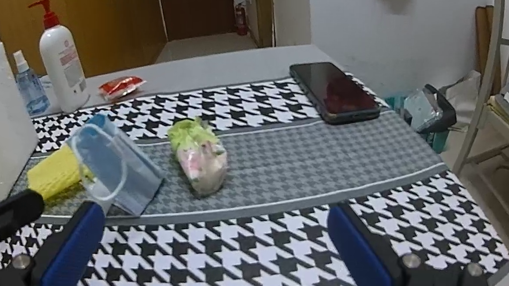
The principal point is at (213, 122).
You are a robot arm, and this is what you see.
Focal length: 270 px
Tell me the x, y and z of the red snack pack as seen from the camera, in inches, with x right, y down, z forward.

[-5.9, -2.5, 16.1]

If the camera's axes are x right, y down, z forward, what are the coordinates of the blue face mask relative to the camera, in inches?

[-2.8, 1.2, 7.3]

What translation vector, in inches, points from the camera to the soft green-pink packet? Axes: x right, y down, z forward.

[-0.5, 1.0, 8.8]

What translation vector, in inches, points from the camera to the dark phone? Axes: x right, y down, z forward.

[6.0, -1.6, 12.4]

